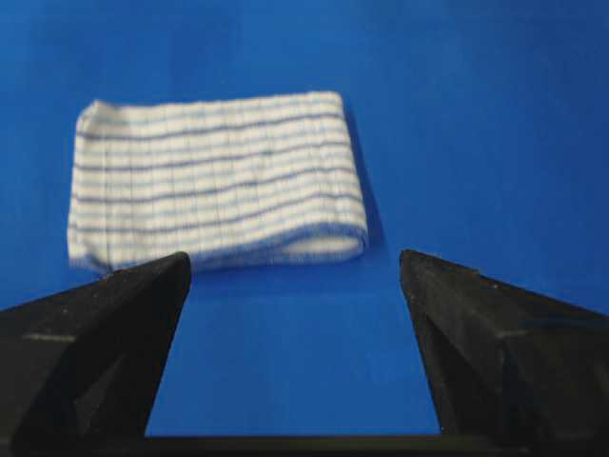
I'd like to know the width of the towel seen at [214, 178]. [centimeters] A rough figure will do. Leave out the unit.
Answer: 18
